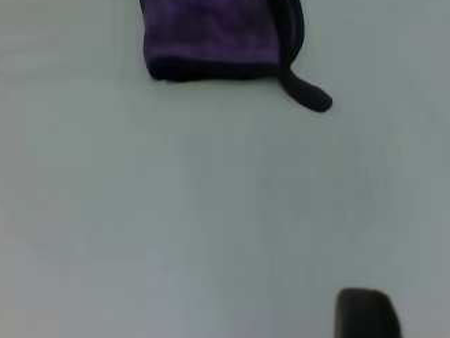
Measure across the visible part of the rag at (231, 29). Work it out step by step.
Physical span ≈ 11.3 cm
Edges: (144, 28), (304, 30)
Span in the image = √((304 − 144)² + (30 − 28)²) = 160 px
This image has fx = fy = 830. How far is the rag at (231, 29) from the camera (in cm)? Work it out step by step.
Distance = focal length × physical span ÷ span in the image = 830 × 11.3 ÷ 160 = 58.6 cm
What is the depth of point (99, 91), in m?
0.576
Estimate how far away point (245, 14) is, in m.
0.597
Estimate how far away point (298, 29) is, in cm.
58.9
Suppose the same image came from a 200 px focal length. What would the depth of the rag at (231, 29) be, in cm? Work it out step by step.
Distance = focal length × physical span ÷ span in the image = 200 × 11.3 ÷ 160 = 14.1 cm
